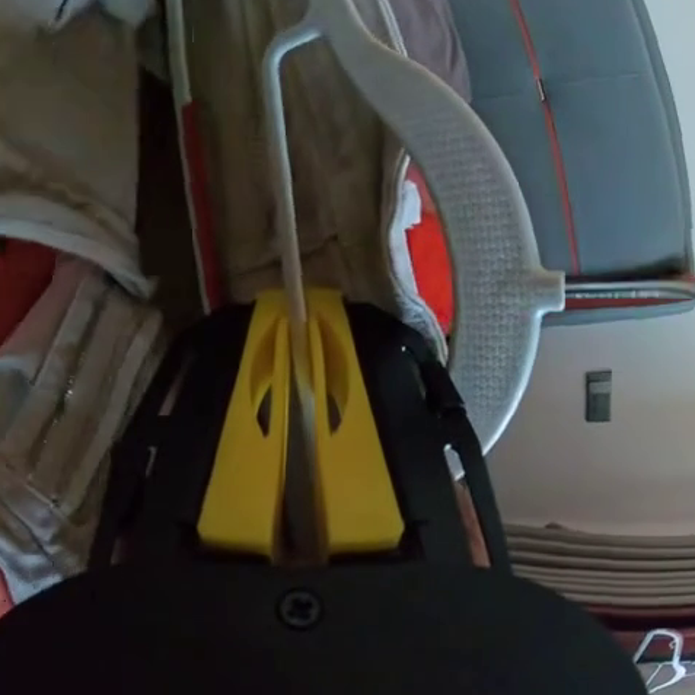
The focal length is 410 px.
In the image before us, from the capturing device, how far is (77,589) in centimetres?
4.5

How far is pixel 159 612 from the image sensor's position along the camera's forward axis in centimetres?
4.5

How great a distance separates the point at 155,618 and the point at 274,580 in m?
0.02

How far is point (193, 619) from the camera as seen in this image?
0.149 ft

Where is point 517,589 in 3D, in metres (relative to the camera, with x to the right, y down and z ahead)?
(0.026, 0.036, 0.054)

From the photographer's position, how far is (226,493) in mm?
67

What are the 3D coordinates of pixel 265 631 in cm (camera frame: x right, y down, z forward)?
(-0.9, 3.7, 4.6)

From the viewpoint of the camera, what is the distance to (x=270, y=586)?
0.05 m

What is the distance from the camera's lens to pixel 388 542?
0.06m

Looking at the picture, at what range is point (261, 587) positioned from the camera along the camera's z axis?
50 mm

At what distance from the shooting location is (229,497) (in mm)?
66

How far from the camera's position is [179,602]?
4.7 cm

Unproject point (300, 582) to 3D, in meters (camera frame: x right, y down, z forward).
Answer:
(-0.006, 0.033, 0.052)
